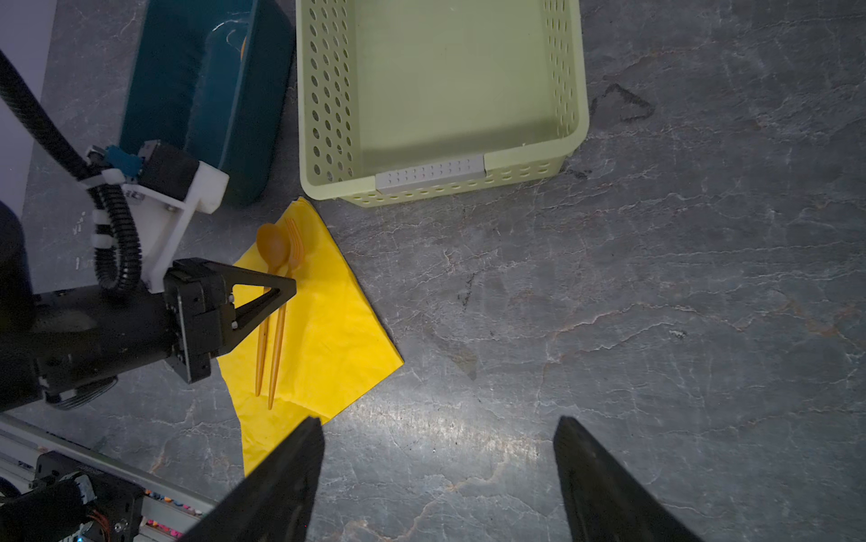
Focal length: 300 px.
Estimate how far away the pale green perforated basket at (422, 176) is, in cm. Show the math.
Actual size ≈ 21.3 cm
Edge pixels: (298, 104), (586, 98)
Apparent size = √((586 - 298)² + (104 - 98)²) = 288 px
Distance = focal length × actual size / apparent size = 300 × 21.3 / 288 = 22.2 cm
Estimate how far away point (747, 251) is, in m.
0.225
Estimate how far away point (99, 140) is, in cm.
45.4
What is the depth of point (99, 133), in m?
0.455
